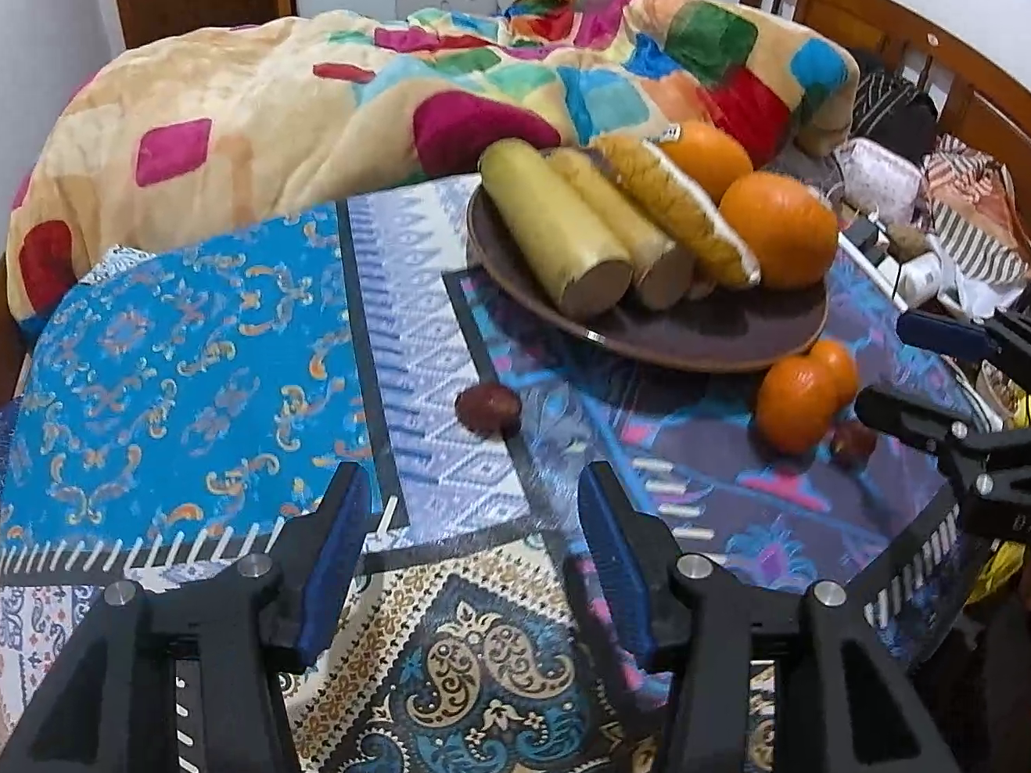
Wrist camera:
Horizontal direction for moving the dark round fruit at pixel column 490, row 409 to the brown plate at pixel column 729, row 332? (left/right) -> Right
If the cloth at pixel column 199, row 134 stays put, does the dark round fruit at pixel column 490, row 409 need a nudge closer to the camera or farther from the camera to meet it? -> Farther
With the cloth at pixel column 199, row 134 as the goal, is the required motion of the brown plate at pixel column 729, row 332 to the left or to the right in the image? -> Left
Which way in the image, up or down, should the robot move the dark round fruit at pixel column 490, row 409 to put it at the cloth at pixel column 199, row 134? -> Up
If the gripper fingers can only open to 4.1 centimetres, is the dark round fruit at pixel column 490, row 409 narrow enough to fit between them? (yes/no) -> Yes
